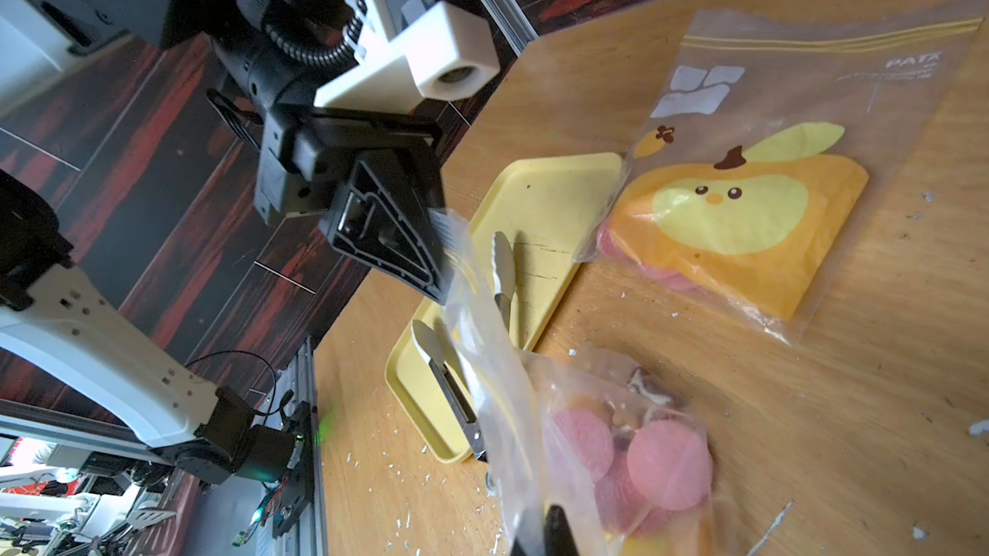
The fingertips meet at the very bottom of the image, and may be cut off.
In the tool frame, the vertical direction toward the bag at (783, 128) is up.
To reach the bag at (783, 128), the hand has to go right.
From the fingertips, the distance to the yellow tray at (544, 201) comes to 35.8 centimetres.
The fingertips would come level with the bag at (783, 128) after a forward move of 21.0 centimetres.
